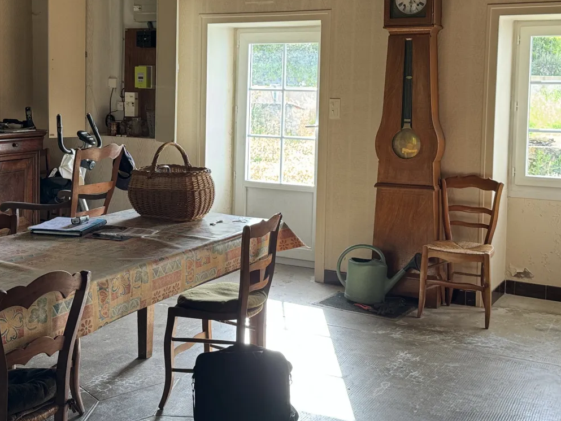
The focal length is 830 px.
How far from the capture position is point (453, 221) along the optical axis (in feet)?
19.3

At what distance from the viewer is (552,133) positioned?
6024 millimetres

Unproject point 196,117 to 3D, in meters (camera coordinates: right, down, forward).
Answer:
(-0.69, -0.77, 6.75)

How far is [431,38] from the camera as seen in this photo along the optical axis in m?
5.67

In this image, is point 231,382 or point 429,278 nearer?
point 231,382

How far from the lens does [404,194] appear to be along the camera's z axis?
585cm

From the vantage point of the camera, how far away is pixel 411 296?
5.97 meters

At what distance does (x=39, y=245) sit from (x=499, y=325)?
312 cm

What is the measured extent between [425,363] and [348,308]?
1115 millimetres

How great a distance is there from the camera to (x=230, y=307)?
12.6 feet

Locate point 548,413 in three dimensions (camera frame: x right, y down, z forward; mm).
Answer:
(1238, 936, 4015)

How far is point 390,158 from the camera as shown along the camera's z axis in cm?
587

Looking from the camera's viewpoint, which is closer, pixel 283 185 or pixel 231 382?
pixel 231 382

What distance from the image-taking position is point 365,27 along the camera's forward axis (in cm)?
602

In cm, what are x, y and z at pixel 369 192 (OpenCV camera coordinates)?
(65, -14, 619)

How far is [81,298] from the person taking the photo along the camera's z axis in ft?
8.89

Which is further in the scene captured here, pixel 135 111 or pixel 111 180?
pixel 135 111

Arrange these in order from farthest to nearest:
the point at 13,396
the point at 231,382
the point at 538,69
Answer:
the point at 538,69 → the point at 231,382 → the point at 13,396

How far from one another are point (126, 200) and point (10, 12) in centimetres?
195

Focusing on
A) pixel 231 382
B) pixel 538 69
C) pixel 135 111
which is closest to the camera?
pixel 231 382

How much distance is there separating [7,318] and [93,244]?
1063 mm

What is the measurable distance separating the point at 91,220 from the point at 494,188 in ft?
9.45

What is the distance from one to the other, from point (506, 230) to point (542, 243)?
0.84 ft
